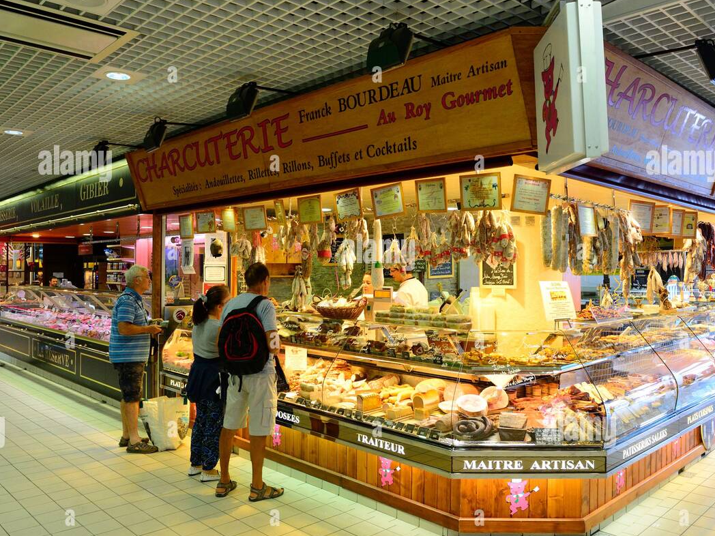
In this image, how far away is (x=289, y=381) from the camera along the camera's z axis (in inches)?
211

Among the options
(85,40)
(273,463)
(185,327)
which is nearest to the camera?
(85,40)

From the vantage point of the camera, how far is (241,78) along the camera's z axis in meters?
5.22

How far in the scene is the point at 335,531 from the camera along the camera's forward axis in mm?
3894

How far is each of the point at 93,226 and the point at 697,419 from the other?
10919 mm

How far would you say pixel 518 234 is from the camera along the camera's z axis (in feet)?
19.6

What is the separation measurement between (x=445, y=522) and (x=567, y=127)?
9.02 feet

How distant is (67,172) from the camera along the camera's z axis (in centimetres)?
945

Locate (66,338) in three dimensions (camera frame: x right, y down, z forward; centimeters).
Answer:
(-467, 114, 886)

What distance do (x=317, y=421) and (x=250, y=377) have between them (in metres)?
0.69

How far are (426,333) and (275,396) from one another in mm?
1389

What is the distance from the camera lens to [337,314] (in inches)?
223

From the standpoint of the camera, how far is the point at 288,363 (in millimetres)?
5522

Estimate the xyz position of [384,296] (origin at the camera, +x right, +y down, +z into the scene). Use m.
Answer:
(0.49, 0.53, 9.72)

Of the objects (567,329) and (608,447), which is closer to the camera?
(608,447)

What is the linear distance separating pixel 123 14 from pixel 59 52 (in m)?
0.94

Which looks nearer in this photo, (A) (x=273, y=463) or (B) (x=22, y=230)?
(A) (x=273, y=463)

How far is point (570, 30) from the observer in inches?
111

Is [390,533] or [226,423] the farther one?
[226,423]

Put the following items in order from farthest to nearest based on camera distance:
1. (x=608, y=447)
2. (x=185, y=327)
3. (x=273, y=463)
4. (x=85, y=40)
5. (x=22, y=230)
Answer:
(x=22, y=230) > (x=185, y=327) > (x=273, y=463) > (x=85, y=40) > (x=608, y=447)

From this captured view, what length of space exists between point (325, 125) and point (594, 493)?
3.67 m

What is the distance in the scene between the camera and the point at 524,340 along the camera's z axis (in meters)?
4.31

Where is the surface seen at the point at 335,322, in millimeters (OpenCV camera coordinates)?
(-223, 563, 5525)
